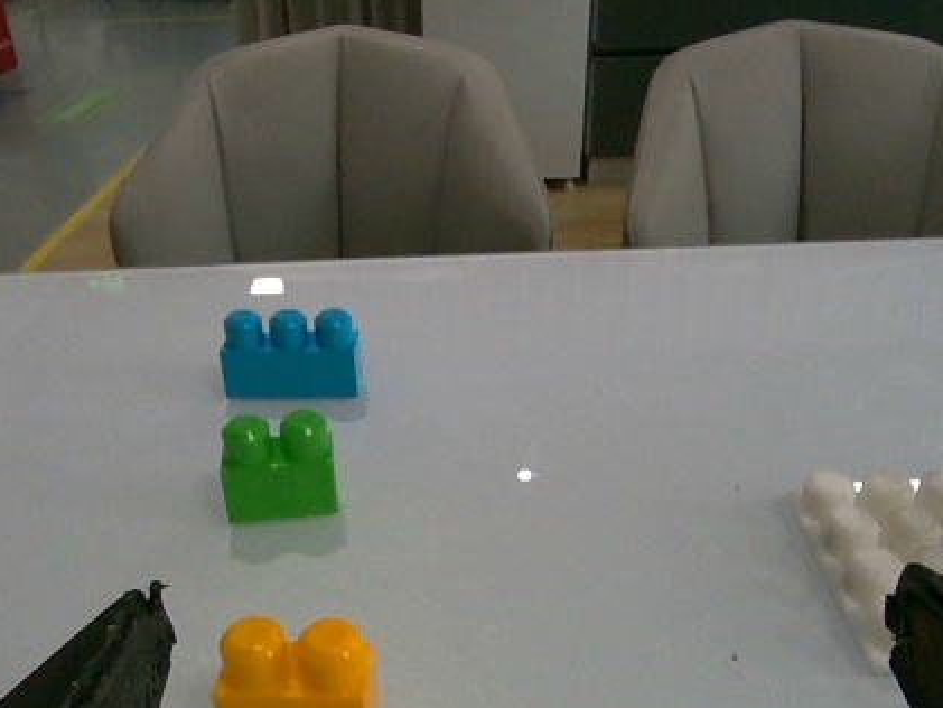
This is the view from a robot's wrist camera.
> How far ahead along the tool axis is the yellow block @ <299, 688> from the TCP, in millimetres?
179
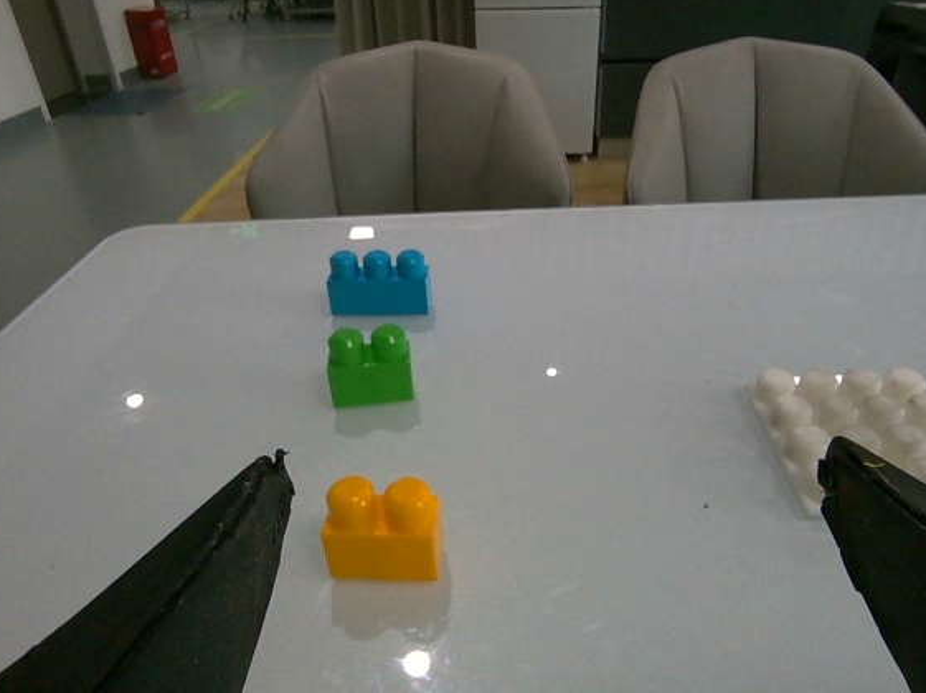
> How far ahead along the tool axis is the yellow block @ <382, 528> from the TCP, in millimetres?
179
